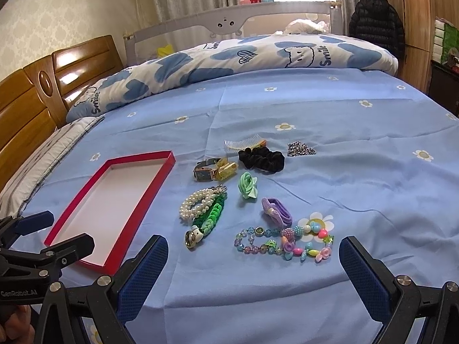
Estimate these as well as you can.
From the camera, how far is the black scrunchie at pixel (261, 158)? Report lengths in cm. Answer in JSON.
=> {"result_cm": 35.3}
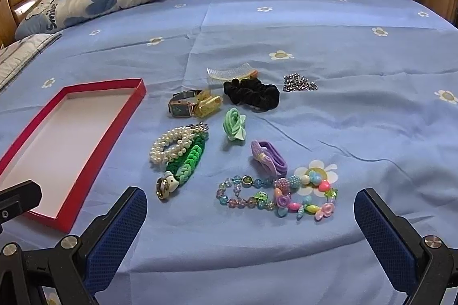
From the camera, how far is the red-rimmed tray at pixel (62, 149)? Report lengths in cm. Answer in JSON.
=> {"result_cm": 30.8}
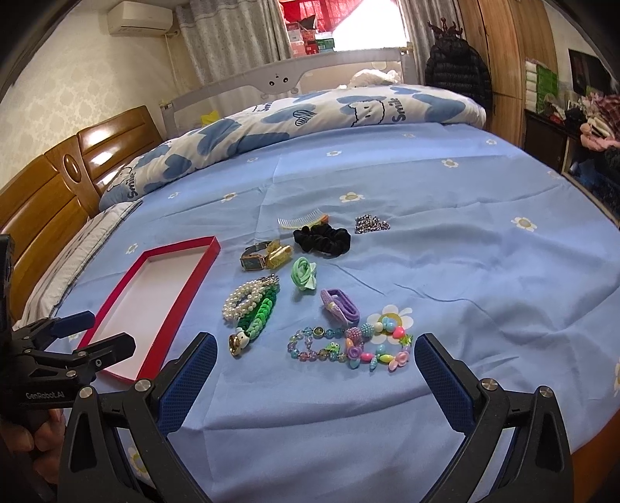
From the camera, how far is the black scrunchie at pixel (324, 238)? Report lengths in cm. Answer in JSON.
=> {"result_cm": 32.6}
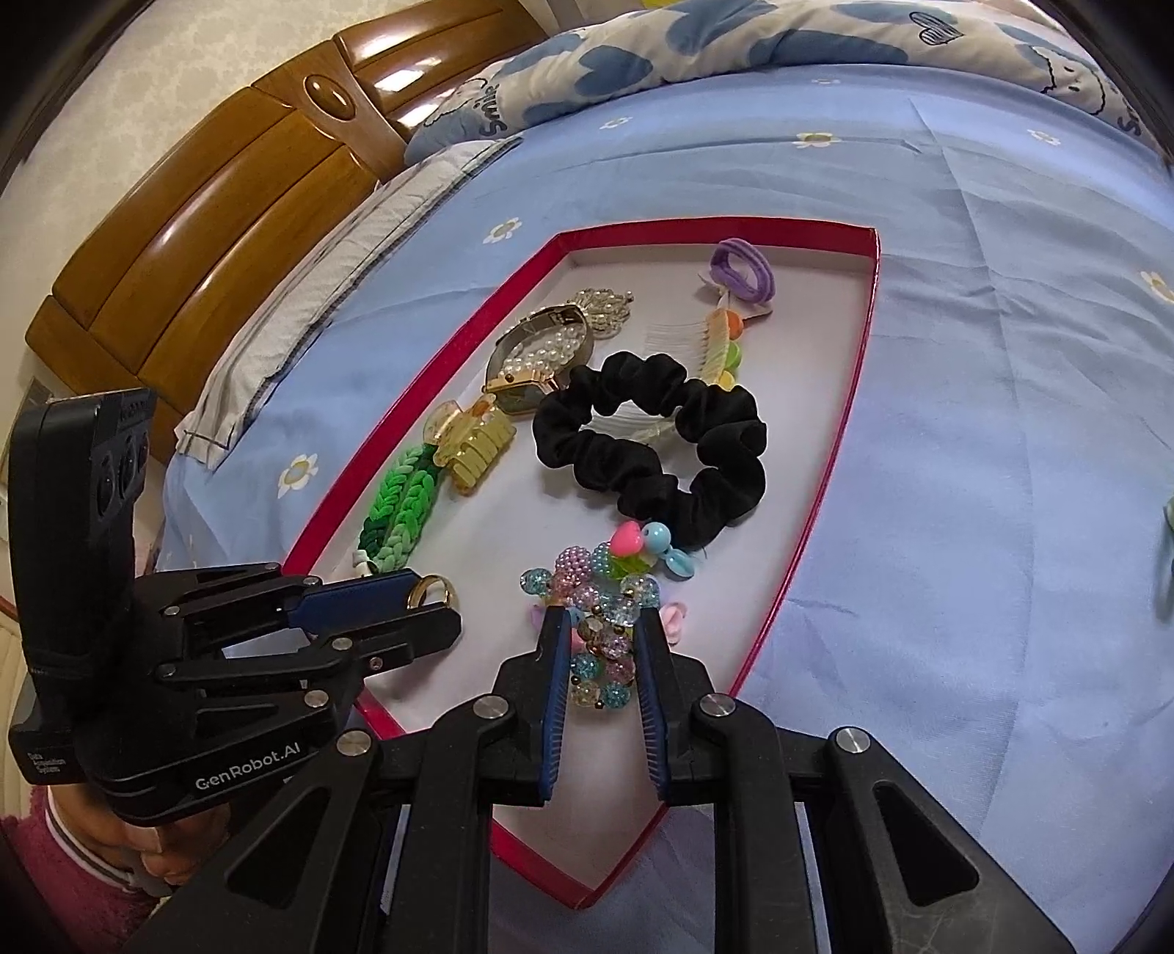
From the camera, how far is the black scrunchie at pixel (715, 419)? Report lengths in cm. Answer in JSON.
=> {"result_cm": 13.8}
